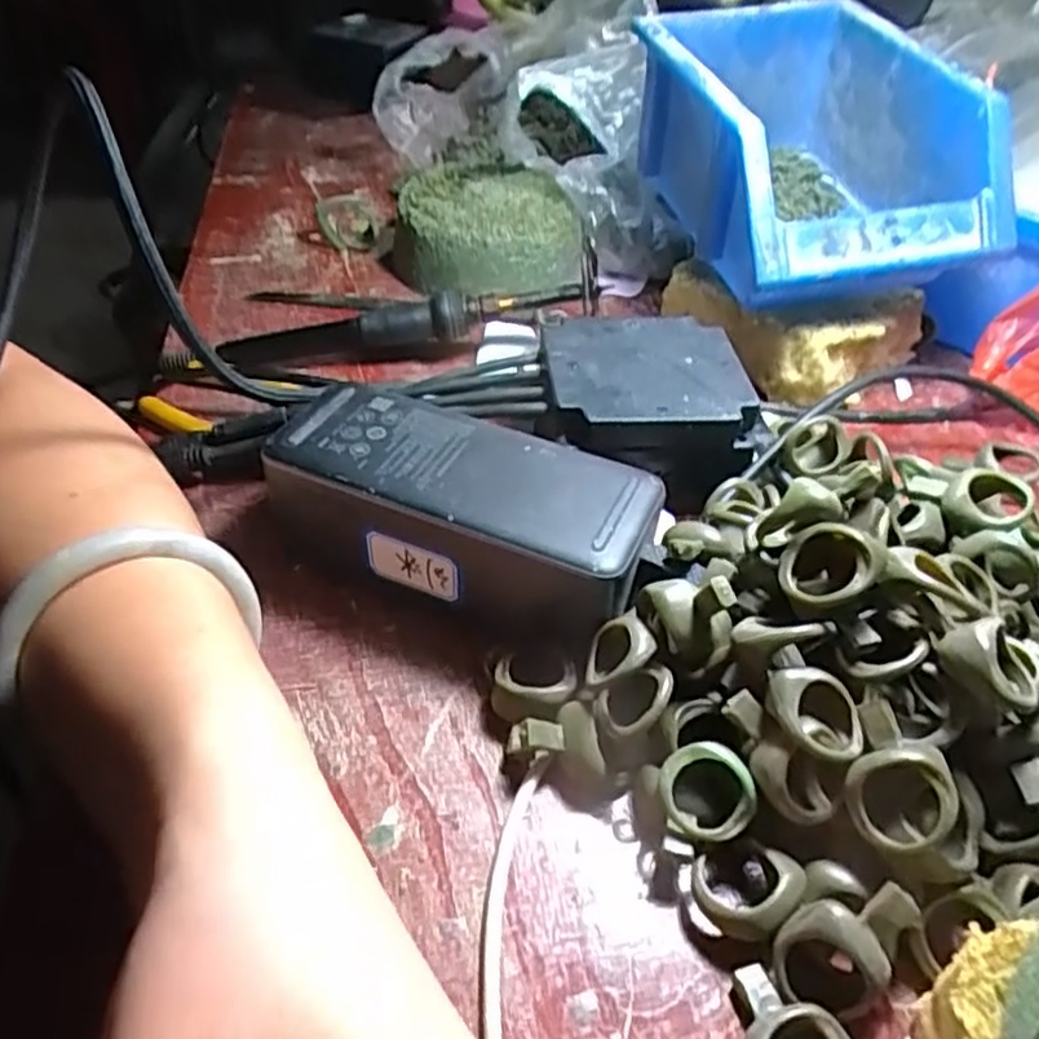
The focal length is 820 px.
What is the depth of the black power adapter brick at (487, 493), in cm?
28.7
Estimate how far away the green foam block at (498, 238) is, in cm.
46.8
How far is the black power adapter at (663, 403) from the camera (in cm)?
34.0
